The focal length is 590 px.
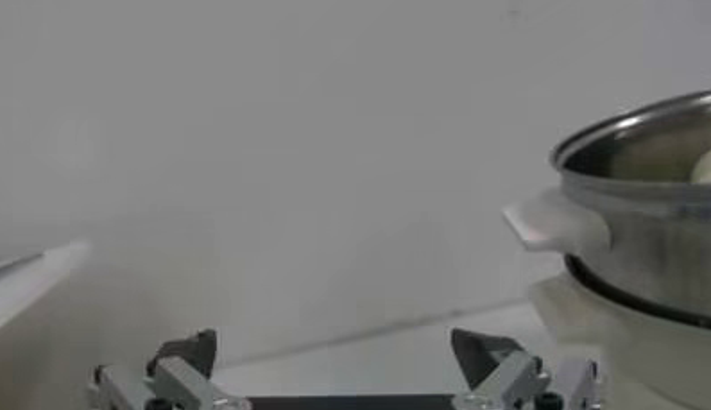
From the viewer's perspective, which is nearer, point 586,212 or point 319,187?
point 586,212

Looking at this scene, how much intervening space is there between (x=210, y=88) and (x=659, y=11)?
0.49 m

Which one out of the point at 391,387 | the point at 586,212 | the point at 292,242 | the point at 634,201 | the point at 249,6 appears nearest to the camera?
the point at 634,201

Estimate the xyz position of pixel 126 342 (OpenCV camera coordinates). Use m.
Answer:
(-0.299, 0.179, 0.741)

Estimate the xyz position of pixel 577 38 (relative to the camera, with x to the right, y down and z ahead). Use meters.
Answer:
(0.237, -0.179, 0.662)

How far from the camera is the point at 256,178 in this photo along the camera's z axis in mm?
694

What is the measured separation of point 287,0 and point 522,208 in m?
0.39

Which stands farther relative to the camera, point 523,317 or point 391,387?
point 523,317

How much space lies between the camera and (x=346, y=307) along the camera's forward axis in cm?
73.0

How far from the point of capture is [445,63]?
2.188ft

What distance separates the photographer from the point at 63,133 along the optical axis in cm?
68.1

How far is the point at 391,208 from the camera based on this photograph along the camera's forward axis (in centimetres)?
70.2

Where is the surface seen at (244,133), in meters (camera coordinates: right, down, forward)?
(-0.131, -0.083, 0.682)

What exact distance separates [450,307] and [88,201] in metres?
0.46

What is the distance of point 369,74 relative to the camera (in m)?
0.67

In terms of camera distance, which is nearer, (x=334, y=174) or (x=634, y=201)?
(x=634, y=201)

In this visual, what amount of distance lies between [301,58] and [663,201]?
0.45m

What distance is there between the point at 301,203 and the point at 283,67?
0.521 feet

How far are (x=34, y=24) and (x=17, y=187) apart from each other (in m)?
0.20

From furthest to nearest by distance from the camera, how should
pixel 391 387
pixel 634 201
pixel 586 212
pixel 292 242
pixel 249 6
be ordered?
pixel 292 242, pixel 249 6, pixel 391 387, pixel 586 212, pixel 634 201

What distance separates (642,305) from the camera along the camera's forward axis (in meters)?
0.33

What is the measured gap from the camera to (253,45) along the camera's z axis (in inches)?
26.04

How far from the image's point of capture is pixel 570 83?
0.67 m
